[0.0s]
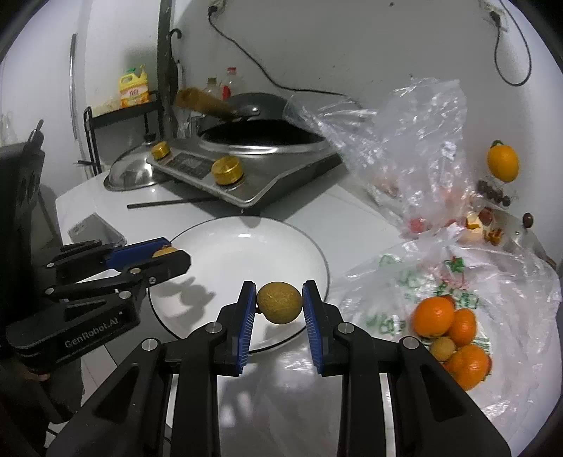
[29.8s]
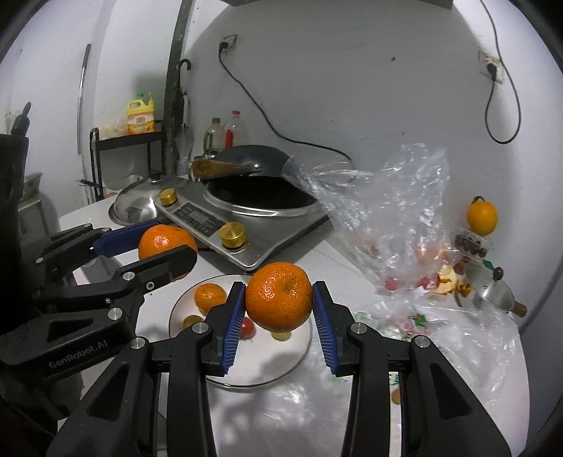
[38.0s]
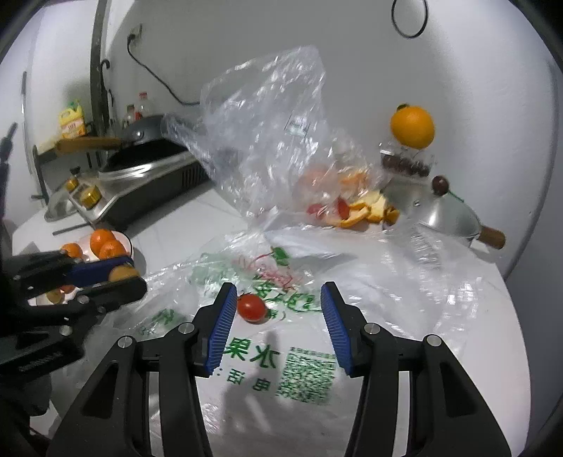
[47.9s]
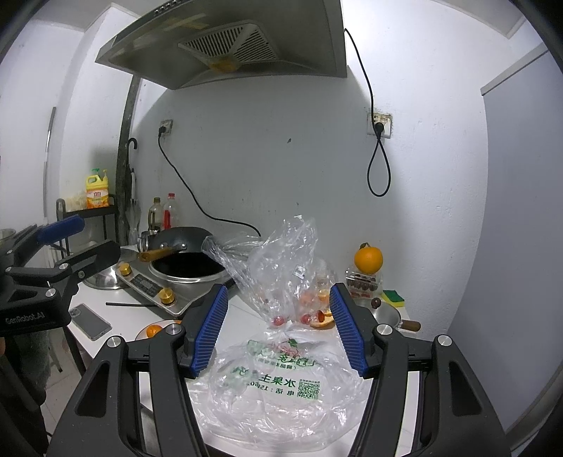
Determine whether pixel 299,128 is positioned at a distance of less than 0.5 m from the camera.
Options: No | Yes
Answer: No
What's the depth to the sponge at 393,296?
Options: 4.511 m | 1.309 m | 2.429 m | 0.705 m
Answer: 0.705 m
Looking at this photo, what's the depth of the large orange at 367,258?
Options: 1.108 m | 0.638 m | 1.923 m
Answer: 0.638 m
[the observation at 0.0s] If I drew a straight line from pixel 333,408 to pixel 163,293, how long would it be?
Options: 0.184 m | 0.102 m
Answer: 0.184 m
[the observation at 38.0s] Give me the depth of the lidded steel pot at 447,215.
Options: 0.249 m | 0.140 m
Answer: 0.249 m
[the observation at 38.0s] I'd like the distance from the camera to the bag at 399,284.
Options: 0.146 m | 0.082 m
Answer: 0.146 m
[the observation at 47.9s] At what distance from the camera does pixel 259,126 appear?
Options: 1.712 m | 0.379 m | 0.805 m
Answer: 0.805 m
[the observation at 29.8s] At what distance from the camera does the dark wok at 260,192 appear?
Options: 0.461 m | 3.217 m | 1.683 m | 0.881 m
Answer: 0.461 m
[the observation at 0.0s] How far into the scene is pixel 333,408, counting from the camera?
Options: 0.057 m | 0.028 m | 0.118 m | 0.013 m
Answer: 0.118 m
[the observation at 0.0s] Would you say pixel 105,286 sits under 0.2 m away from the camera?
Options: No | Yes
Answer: Yes
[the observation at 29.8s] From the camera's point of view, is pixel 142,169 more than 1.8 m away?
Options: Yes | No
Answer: No
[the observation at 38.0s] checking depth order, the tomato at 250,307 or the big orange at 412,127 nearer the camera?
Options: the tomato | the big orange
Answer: the tomato
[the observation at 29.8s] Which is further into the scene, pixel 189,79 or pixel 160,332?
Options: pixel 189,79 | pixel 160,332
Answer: pixel 189,79
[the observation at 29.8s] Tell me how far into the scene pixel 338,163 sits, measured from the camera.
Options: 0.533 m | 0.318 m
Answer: 0.533 m
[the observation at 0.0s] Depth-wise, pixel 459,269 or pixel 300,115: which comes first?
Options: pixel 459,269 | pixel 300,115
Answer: pixel 459,269
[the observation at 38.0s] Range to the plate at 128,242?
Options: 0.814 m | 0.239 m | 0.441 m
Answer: 0.239 m
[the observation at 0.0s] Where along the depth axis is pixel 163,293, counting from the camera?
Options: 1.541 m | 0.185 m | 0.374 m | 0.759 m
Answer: 0.185 m
